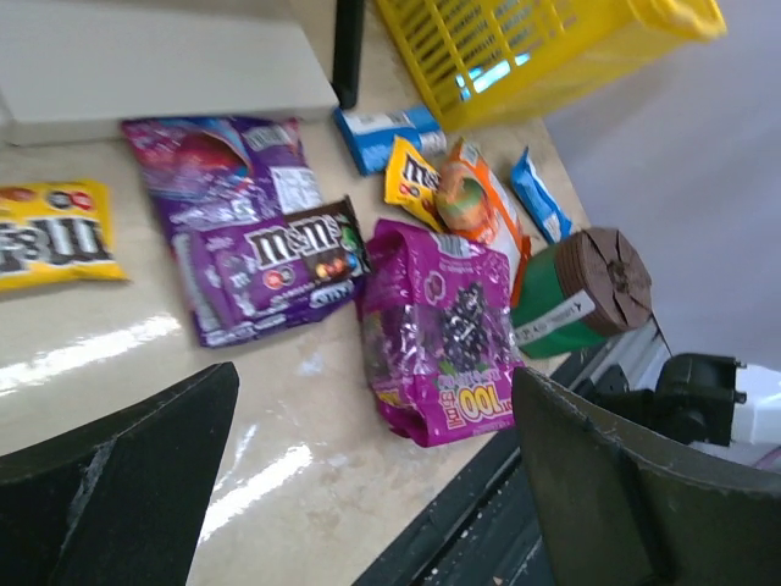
If the brown lid at (598,263) and the blue packet at (370,133) were packed in a box in reverse order from how the photo shows them, which side would the blue packet at (370,133) be on, left or right?
right
If x increases rightward in the image, is the image x of the blue packet at (370,133) minus the image x of the brown lid at (598,263) positive or negative?
negative
If this photo were turned upside down, which would then appear lower in it: the blue packet at (370,133) or the brown lid at (598,263)?
the blue packet
